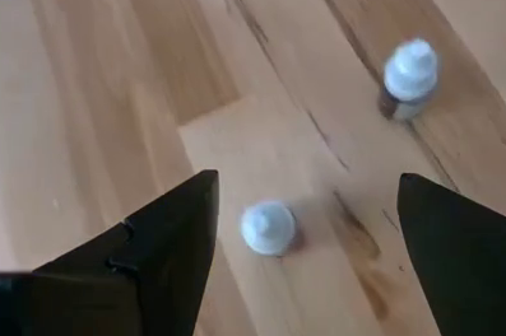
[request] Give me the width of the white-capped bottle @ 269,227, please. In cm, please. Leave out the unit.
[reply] 1.9
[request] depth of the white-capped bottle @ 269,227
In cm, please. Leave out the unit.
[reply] 12.7
